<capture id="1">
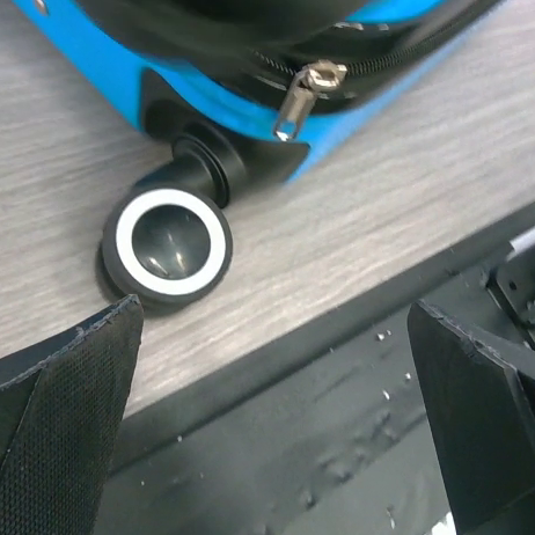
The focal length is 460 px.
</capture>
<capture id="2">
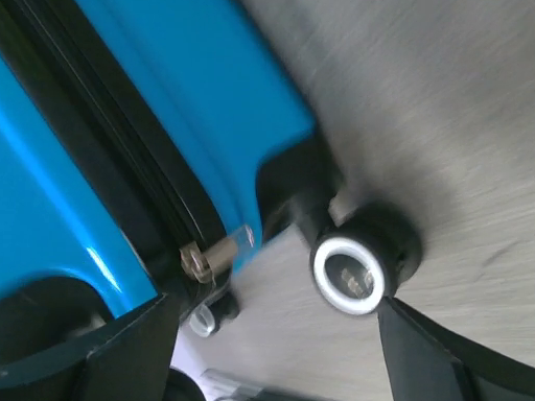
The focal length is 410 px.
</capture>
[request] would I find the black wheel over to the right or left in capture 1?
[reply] Left.
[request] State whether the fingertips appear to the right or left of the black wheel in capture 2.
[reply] Left.
